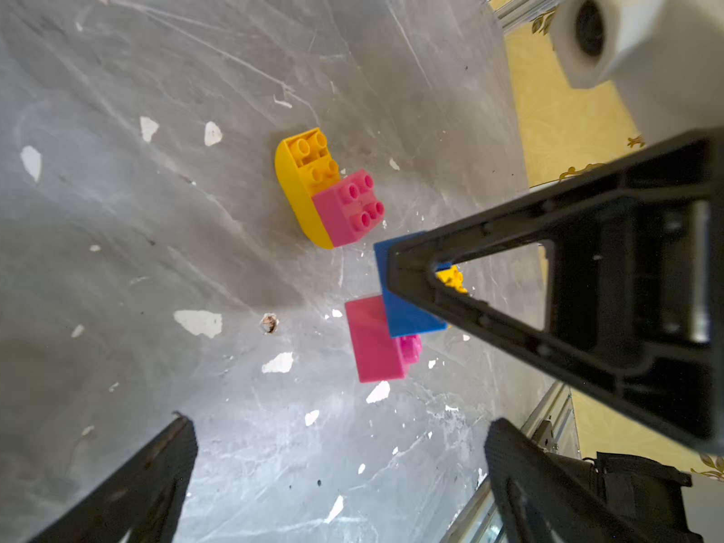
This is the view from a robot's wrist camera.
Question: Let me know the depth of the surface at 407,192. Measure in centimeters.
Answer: I'd estimate 29.0 cm.

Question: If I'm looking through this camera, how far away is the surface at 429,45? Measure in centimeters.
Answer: Looks like 37.4 cm.

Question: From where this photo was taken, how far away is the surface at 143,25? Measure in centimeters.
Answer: 12.9 cm or so.

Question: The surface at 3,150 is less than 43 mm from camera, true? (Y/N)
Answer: N

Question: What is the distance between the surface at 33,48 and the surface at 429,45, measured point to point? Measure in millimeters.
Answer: Somewhere around 387 mm.

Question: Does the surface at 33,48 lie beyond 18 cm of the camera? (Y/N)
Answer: N

